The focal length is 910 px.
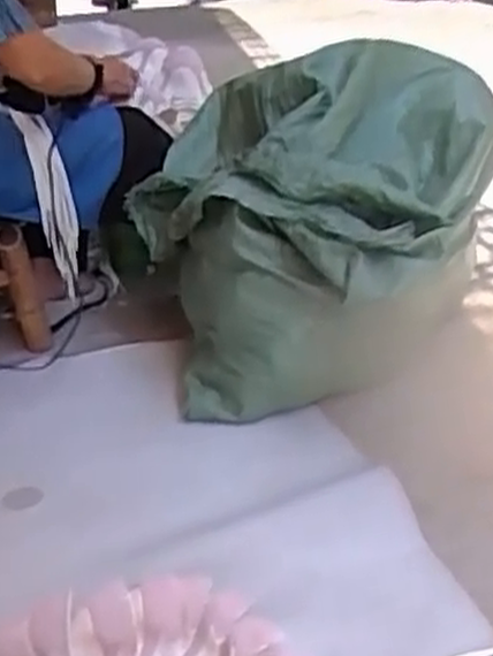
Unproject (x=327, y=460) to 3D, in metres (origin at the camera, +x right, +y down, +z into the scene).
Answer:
(0.113, 0.184, 1.257)

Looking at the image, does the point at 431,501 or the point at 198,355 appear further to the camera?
the point at 198,355

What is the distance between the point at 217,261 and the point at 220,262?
0.045 ft

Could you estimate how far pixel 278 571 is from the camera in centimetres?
102.1

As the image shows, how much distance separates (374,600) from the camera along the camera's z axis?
98.7 centimetres

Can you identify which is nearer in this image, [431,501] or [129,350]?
[431,501]

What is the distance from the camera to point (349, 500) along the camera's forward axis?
1.10 metres

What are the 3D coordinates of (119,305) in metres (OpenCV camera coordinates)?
(-0.234, -0.041, 1.706)

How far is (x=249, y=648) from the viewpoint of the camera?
78.0 cm

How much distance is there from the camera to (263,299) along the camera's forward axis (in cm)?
126.6

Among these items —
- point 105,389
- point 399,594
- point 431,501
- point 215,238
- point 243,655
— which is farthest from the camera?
point 105,389

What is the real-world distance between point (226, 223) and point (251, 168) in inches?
3.70

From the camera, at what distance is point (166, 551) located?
3.502 feet

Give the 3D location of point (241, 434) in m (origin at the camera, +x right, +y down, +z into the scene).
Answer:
(-0.007, 0.155, 1.324)

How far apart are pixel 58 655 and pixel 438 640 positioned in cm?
41.1

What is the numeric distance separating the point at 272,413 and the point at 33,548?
380 millimetres

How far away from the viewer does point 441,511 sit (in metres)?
1.14

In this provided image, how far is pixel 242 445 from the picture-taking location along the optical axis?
131.4 cm

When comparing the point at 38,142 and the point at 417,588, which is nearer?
the point at 417,588

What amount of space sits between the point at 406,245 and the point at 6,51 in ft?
1.92

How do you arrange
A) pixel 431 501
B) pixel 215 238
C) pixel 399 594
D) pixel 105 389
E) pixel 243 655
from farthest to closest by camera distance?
1. pixel 105 389
2. pixel 215 238
3. pixel 431 501
4. pixel 399 594
5. pixel 243 655

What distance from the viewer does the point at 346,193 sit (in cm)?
124.1

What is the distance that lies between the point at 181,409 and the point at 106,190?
1.486ft
